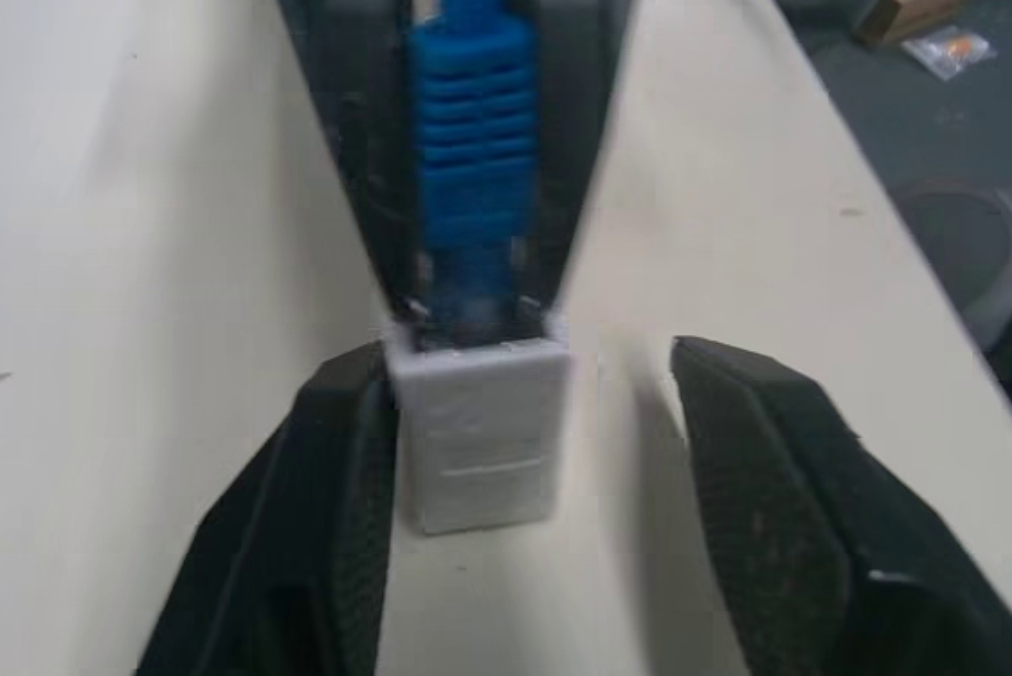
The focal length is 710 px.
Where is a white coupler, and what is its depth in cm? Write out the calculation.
Position in the image: (478, 435)
Edge pixels: (402, 438), (561, 434)
Apparent size = √((561 − 402)² + (438 − 434)²) = 159 px
Physical size ≈ 2.0 cm
Distance = focal length × physical size ÷ apparent size = 710 × 2.0 ÷ 159 = 8.9 cm
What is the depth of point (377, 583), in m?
0.09
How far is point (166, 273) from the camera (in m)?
0.13
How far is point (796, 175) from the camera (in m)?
0.14
